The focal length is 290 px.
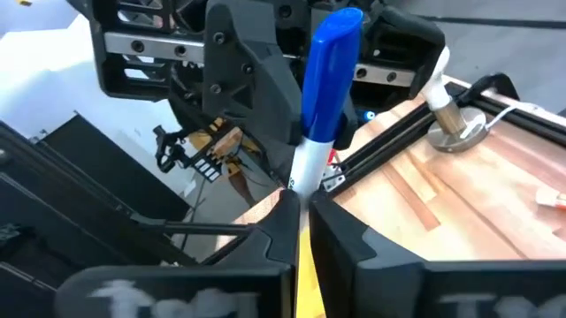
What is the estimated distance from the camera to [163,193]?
11.793 feet

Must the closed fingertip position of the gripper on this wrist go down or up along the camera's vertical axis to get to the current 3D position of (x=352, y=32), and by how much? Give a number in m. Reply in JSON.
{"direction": "up", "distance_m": 0.049}

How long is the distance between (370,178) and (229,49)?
0.527 meters

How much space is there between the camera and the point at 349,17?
2.84 inches

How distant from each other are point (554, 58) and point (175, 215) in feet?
12.181

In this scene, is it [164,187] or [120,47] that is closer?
[120,47]

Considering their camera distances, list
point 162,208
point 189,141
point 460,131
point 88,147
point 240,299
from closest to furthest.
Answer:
point 240,299
point 460,131
point 189,141
point 88,147
point 162,208

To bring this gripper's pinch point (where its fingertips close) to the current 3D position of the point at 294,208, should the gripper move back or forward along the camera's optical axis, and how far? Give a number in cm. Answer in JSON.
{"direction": "back", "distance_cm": 1.9}

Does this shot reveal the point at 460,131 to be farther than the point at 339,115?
Yes

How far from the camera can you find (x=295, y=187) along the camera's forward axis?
103 millimetres

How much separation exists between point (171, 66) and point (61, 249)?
0.769 metres

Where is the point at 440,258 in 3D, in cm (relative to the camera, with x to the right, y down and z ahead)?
(21.9, 13.8, 38.9)

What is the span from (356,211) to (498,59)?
2.023 metres

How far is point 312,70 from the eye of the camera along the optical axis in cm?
7.7

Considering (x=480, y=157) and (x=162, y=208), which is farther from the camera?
(x=162, y=208)

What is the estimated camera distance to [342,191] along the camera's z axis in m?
0.634

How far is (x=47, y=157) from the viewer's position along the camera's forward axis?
0.567 meters

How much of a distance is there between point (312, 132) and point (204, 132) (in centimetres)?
190.3

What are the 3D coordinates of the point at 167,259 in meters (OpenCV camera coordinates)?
(-0.271, 0.243, 0.685)

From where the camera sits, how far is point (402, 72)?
0.547 ft

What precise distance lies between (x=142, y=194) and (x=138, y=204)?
128 mm

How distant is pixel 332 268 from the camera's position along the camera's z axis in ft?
0.249

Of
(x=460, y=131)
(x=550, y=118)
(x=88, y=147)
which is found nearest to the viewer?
(x=550, y=118)

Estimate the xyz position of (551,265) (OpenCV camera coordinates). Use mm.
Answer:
(34, 13, 35)

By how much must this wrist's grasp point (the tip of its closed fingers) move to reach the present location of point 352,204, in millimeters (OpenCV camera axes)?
(135, 76, 476)

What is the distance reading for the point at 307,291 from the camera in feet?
1.608

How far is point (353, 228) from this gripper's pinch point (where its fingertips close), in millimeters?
36
